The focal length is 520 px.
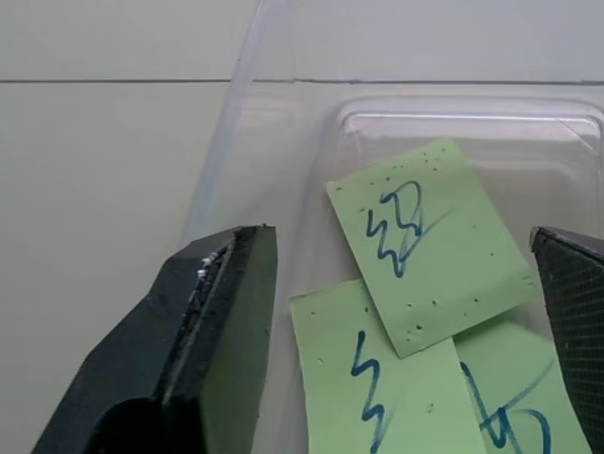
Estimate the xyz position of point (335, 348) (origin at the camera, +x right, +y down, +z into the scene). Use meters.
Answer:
(0.011, 0.037, 0.164)

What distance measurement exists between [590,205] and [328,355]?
0.102 meters

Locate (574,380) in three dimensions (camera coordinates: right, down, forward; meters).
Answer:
(0.045, 0.025, 0.083)

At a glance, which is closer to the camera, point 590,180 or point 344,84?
point 590,180

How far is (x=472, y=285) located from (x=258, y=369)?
0.097 m

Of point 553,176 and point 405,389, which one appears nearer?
point 405,389

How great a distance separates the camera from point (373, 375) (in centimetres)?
15.6

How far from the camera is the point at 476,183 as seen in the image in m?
0.177

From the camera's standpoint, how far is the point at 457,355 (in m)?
0.154

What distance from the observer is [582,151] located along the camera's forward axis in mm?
182

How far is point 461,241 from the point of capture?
0.552 ft

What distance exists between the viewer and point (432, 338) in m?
0.157

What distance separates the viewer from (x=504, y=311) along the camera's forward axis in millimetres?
158

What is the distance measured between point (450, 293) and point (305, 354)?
0.160ft

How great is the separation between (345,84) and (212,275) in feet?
0.557

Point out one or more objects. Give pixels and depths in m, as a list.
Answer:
- top green note [431, 242]: 0.171 m

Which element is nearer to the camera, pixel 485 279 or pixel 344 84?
pixel 485 279

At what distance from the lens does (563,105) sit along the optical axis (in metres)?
0.193
